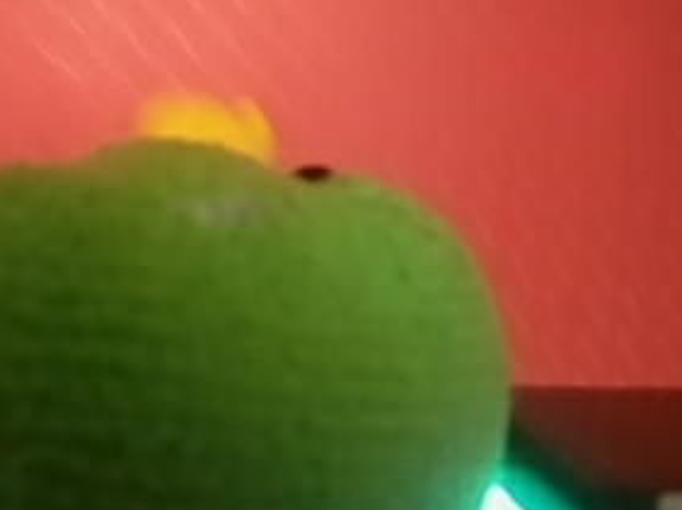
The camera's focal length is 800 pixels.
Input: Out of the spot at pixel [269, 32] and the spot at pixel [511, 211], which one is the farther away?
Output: It would be the spot at pixel [511, 211].
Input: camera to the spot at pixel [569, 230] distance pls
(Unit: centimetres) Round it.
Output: Its depth is about 22 centimetres.
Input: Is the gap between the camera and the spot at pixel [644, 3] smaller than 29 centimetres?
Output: yes
